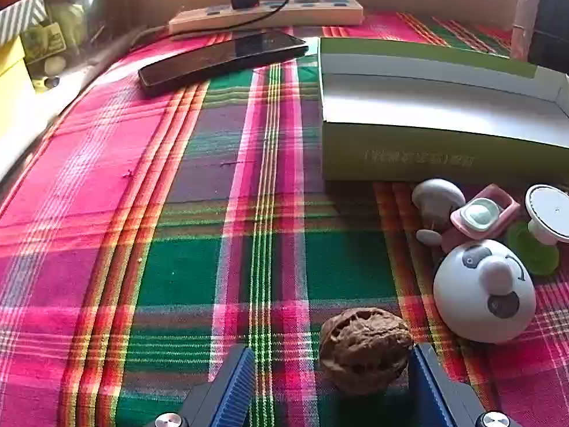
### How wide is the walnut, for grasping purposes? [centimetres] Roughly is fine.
3 cm

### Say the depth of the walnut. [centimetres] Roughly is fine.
11 cm

